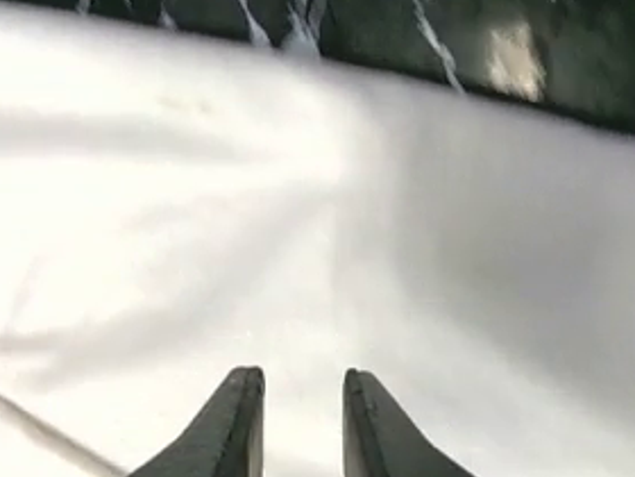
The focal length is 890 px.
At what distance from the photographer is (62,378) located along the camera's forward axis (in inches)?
9.36

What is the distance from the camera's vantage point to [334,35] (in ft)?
0.56

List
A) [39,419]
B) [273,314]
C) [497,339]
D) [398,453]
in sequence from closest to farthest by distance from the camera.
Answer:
[398,453] < [497,339] < [273,314] < [39,419]

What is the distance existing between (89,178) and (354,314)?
75 mm

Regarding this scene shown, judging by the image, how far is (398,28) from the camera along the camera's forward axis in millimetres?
162

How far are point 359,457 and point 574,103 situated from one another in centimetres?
7.4

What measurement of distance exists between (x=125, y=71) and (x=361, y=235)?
6.5cm

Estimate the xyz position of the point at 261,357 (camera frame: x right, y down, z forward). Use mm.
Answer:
(-13, 27, 199)

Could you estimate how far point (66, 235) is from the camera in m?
0.22

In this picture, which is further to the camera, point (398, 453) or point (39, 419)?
point (39, 419)

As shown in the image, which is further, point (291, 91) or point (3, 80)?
point (3, 80)

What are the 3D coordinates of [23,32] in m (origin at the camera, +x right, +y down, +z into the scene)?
(-0.069, -0.048, 0.210)

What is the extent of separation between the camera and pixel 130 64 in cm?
19.5

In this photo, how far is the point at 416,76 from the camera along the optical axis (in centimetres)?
16.3

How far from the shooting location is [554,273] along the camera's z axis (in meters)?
0.16

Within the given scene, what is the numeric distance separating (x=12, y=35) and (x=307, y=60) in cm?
8.2

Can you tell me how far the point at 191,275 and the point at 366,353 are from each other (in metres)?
0.05

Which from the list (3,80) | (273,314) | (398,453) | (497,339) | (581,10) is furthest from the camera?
(3,80)

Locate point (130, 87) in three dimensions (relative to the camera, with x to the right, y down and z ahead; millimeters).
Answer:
(-41, -33, 196)

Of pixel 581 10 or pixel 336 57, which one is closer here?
pixel 581 10

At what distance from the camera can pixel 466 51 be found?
15.6cm

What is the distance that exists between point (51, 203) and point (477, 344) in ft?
0.37

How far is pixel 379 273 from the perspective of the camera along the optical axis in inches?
7.00
